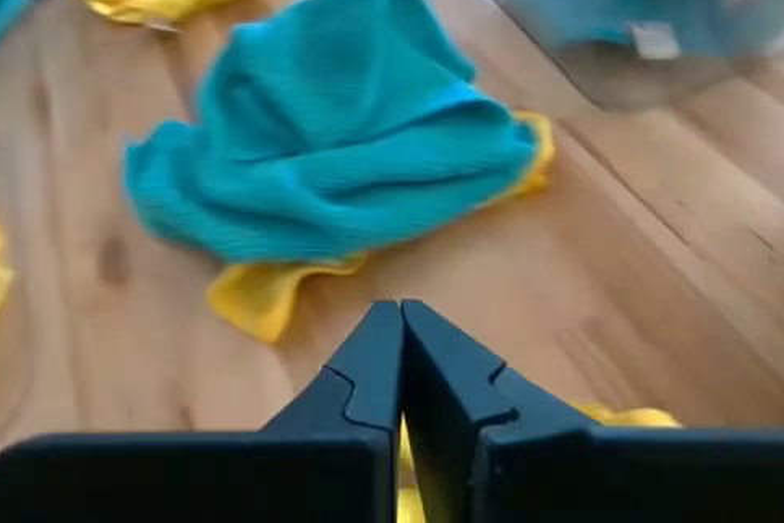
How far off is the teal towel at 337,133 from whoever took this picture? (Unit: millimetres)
251 millimetres

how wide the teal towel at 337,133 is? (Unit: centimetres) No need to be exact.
18 centimetres

